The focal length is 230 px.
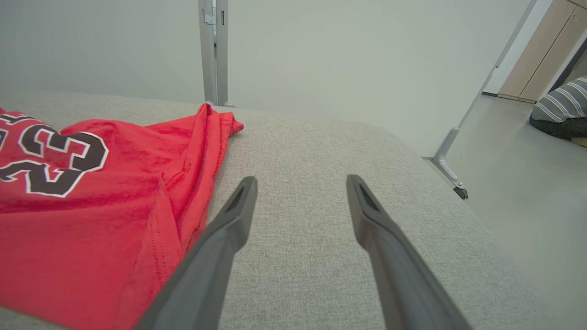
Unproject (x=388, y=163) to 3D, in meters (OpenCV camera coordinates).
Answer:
(0.153, -0.001, 0.359)

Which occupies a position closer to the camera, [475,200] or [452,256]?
[452,256]

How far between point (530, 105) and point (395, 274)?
4576 mm

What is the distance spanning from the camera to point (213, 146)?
0.255 metres

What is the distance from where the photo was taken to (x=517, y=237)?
39.45 inches

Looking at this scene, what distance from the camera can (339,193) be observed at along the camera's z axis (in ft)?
0.901

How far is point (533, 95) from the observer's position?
2973mm

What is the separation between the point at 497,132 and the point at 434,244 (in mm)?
2428

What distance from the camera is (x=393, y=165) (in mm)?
359

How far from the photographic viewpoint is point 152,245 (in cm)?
16.7

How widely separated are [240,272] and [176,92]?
2.127 ft

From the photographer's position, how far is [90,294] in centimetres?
14.5

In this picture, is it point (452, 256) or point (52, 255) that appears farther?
point (452, 256)

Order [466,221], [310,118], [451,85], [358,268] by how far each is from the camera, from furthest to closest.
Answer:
1. [451,85]
2. [310,118]
3. [466,221]
4. [358,268]

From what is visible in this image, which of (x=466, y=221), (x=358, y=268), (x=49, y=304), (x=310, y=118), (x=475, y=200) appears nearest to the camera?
(x=49, y=304)

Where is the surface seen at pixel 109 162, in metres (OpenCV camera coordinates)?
(-0.190, -0.001, 0.229)

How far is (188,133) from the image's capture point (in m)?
0.292

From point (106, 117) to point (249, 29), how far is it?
443 mm

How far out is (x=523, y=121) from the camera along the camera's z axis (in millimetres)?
2372

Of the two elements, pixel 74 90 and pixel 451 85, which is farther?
pixel 451 85

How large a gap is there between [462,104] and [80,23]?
1.233 m

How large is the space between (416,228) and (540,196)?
68.05 inches

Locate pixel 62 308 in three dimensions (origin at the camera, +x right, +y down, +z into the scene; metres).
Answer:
(-0.149, 0.094, 0.136)
